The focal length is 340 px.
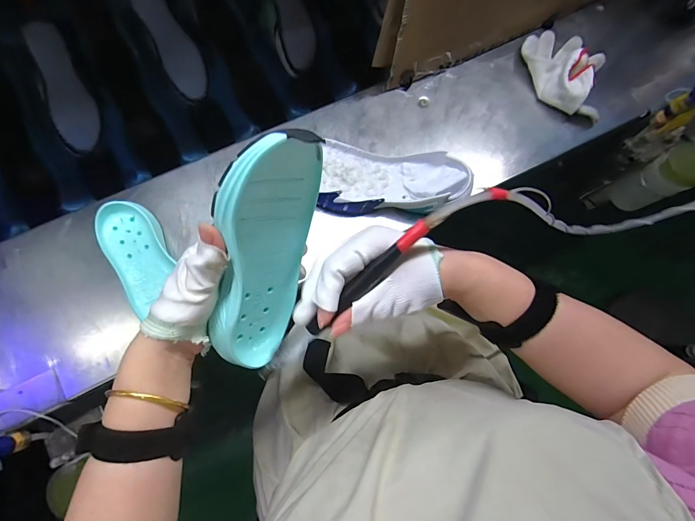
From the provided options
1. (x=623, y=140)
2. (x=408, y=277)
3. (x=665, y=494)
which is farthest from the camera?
(x=623, y=140)

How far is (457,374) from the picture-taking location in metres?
0.387

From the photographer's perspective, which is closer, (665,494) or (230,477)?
(665,494)

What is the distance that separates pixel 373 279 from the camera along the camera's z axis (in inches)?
9.98

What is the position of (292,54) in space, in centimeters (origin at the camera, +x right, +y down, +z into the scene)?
(-9.2, -34.6, 58.5)

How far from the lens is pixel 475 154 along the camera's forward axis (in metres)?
0.535

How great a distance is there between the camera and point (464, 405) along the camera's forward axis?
0.257 m

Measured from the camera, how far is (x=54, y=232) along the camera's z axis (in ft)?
1.483

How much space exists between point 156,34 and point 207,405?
24.55 inches

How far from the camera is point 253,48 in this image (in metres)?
0.597

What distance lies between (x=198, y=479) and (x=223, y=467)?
1.68 inches

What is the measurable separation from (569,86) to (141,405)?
64.8 centimetres

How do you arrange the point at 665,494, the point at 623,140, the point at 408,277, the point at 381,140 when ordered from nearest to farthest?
the point at 665,494 → the point at 408,277 → the point at 381,140 → the point at 623,140

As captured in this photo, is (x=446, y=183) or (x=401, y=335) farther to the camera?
(x=446, y=183)

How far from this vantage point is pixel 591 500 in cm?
17.1

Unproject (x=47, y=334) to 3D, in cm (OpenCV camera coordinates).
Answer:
(-38.8, 9.6, 42.2)

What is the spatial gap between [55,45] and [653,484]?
80.0cm

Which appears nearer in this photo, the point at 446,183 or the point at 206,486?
the point at 446,183

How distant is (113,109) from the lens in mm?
537

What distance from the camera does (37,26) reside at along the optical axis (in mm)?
491

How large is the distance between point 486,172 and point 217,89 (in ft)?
1.487

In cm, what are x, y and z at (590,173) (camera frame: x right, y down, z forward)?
(46.5, -16.6, 68.0)

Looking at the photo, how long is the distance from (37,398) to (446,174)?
1.959 feet
